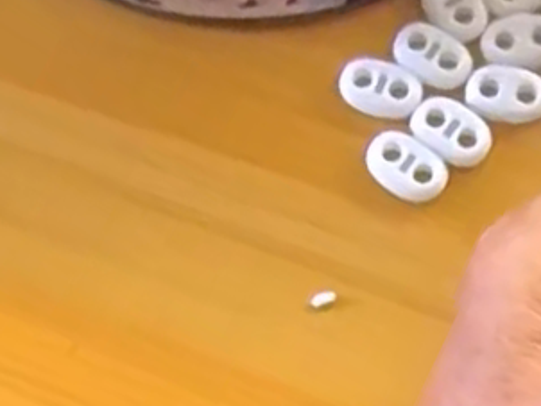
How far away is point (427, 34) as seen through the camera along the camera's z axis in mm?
309

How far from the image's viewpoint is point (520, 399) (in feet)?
0.708

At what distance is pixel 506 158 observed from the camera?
30.0 cm

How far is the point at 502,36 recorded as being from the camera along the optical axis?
1.009ft

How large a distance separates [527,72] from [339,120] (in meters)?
0.053

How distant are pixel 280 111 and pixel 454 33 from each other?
0.053 m

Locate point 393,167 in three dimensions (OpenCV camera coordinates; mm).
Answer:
(33, -10, 299)

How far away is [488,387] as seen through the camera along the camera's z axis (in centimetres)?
22.1

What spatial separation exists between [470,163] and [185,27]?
0.089 m

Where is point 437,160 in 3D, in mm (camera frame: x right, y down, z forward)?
(45, -11, 298)

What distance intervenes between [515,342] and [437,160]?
86 mm

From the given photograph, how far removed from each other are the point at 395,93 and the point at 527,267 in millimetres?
91

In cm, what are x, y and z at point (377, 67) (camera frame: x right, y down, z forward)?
(2.9, -3.7, 30.7)

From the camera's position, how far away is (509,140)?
0.300 meters

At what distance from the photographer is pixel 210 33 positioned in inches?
12.63

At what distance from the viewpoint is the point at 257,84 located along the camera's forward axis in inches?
12.46

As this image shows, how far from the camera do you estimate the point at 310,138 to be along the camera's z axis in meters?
0.312
